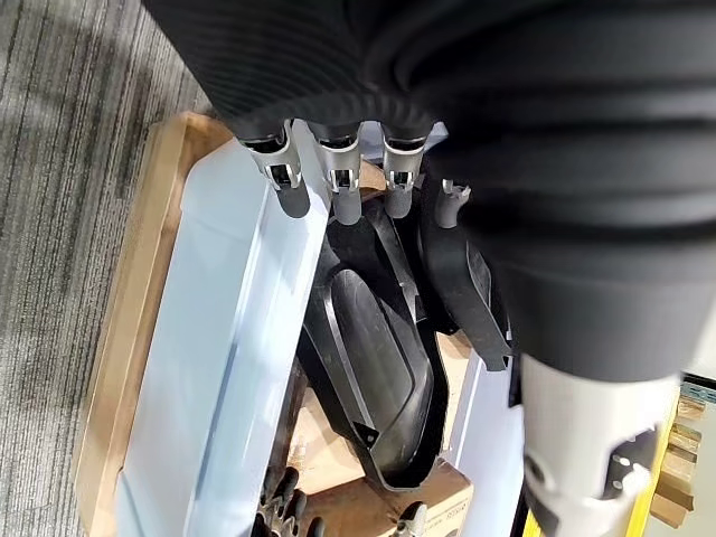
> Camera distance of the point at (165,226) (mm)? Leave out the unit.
358
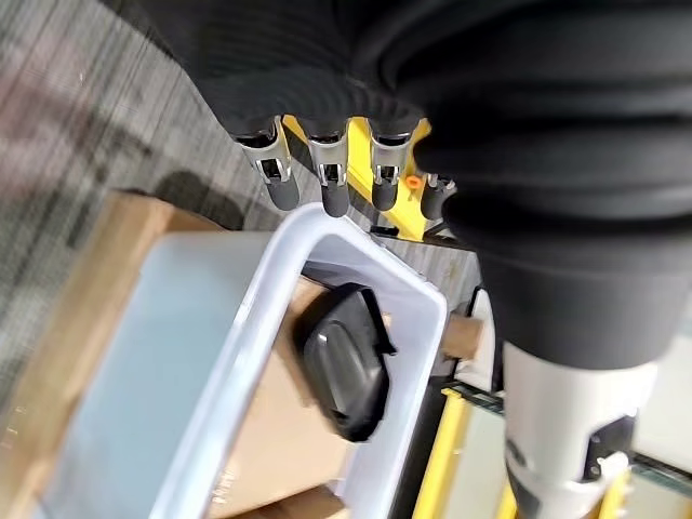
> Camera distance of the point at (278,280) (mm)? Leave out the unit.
241
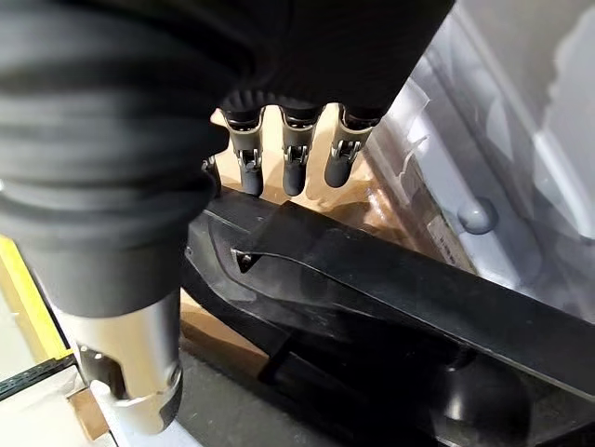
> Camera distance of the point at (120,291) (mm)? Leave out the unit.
58
